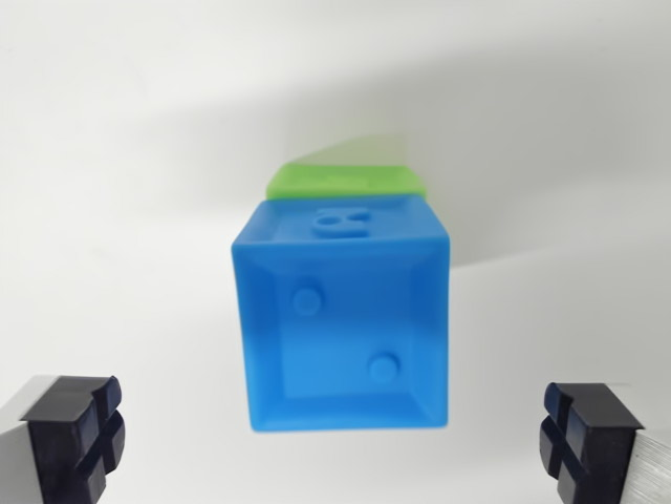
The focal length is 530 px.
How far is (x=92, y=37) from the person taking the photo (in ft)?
0.697

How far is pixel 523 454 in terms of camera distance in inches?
10.50

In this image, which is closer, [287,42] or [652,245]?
[287,42]

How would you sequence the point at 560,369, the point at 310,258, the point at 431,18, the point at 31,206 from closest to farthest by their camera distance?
the point at 310,258
the point at 431,18
the point at 31,206
the point at 560,369

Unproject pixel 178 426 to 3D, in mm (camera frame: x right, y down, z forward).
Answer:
(-81, 86, 264)

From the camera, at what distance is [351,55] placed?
0.214m

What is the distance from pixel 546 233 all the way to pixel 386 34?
10.9 cm

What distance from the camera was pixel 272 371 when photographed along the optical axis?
0.463ft

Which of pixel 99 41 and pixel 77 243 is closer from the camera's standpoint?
pixel 99 41

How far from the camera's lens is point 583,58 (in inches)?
8.42

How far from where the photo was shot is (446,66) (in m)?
0.215

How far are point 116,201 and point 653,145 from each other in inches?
9.03

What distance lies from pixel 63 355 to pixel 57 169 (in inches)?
3.48

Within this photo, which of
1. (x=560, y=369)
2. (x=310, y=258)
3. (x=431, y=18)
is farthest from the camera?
(x=560, y=369)

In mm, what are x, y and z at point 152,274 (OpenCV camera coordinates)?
(-86, 9, 241)

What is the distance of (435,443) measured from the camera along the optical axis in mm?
265

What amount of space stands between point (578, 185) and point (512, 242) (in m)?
0.036

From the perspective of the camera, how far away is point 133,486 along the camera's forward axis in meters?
0.274

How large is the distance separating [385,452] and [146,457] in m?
0.120

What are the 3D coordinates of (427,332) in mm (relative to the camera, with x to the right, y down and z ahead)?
(21, 20, 136)

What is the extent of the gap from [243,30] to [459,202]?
0.371 ft

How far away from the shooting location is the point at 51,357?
25.4 centimetres

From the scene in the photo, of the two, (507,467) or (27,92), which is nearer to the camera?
(27,92)
